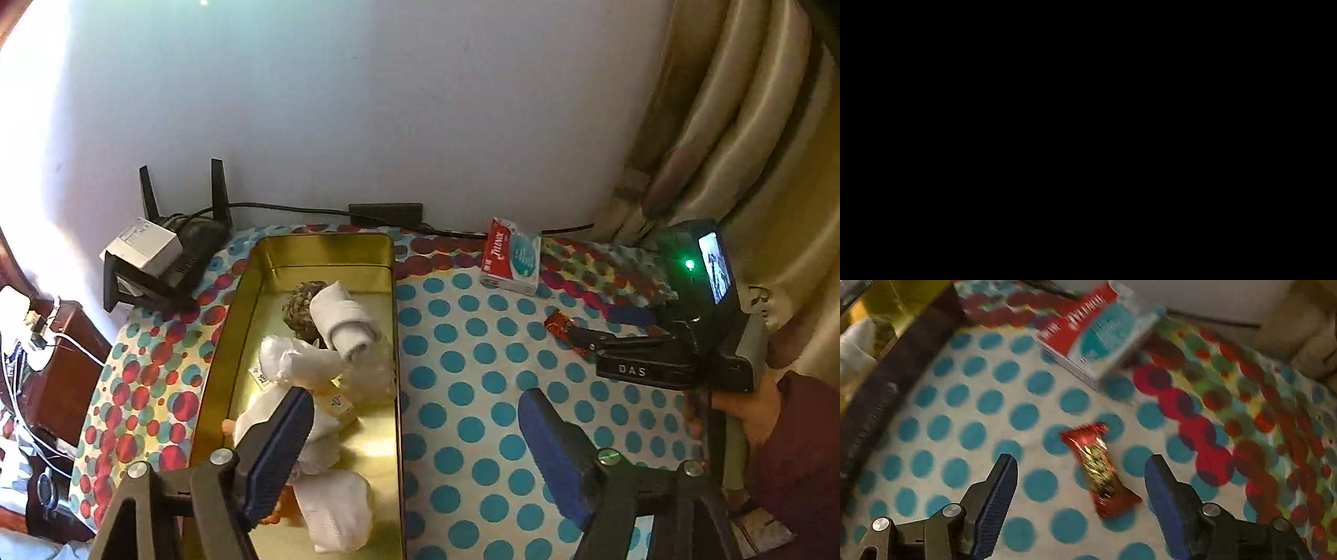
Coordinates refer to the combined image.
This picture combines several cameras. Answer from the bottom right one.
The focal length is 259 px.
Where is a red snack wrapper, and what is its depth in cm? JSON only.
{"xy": [1100, 471], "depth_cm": 15.3}
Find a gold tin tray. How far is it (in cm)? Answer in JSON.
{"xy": [872, 398], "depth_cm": 16.4}
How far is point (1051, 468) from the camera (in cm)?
17.4
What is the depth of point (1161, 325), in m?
0.25
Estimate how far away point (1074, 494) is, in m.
0.16
